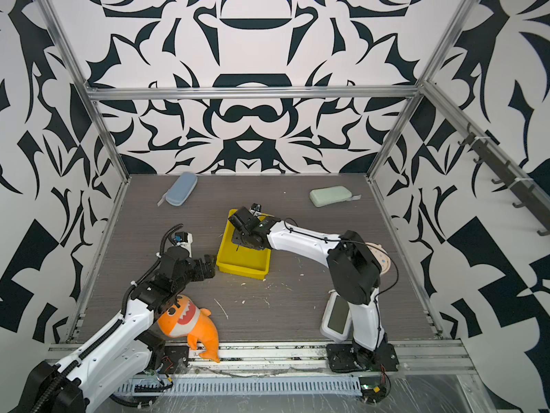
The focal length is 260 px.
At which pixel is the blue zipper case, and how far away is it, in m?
(178, 192), 1.139 m
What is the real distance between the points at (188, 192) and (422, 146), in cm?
92.2
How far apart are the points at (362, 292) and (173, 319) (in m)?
0.512
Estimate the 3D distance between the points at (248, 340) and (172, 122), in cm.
84.6
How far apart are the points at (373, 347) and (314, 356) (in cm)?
20.6
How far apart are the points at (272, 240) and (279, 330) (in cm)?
34.2
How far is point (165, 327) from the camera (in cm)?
74.3
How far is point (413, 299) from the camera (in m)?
0.876
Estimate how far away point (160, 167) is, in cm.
124.7
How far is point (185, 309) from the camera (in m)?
0.767
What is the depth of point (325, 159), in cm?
121.5
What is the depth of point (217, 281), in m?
0.909
